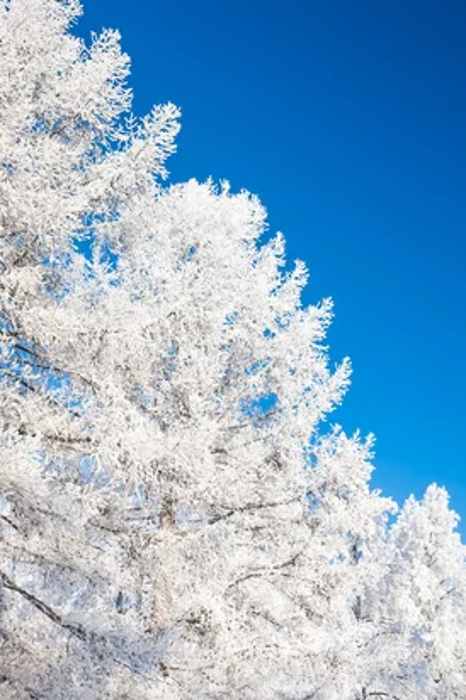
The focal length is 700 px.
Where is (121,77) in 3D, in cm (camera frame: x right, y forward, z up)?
(-119, 783, 293)

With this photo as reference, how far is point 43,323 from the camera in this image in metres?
6.43

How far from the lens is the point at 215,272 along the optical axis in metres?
10.4

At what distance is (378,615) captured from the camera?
24.0m

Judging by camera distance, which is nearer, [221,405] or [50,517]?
[50,517]

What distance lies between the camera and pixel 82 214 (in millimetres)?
7498

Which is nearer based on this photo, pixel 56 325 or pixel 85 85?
pixel 56 325

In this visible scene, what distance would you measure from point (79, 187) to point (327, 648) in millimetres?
7208

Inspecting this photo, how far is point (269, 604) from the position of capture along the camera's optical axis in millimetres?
10808

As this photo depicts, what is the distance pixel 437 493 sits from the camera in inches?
1194

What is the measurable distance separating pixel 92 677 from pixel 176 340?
129 inches

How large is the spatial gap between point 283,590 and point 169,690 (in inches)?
112

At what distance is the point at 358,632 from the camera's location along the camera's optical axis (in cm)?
1071

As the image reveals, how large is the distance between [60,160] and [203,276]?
72.4 inches

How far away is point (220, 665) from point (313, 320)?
5.44 meters

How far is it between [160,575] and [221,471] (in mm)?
2316

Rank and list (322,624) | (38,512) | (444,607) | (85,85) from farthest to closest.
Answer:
(444,607), (322,624), (85,85), (38,512)

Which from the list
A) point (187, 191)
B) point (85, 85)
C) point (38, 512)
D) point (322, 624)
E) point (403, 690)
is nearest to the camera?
point (38, 512)

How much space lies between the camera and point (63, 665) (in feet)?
20.5

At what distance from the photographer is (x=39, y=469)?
5992 millimetres

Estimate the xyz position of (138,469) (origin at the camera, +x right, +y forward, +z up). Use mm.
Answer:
(-824, 6104, -1051)

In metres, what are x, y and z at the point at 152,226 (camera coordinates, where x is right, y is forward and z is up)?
(-0.91, 8.11, 1.39)

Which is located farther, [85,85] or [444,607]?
[444,607]
